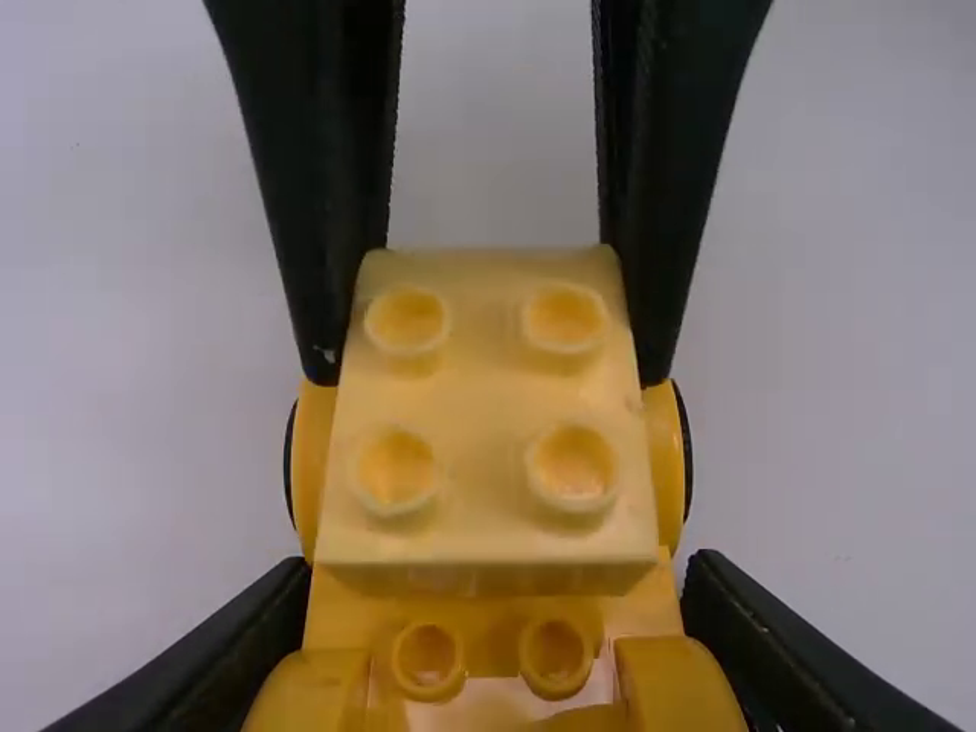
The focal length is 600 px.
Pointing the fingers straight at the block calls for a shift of 2 millimetres left and 39 millimetres up.
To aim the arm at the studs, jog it 7 millimetres right and 36 millimetres up.
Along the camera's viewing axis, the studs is 62 millimetres out.
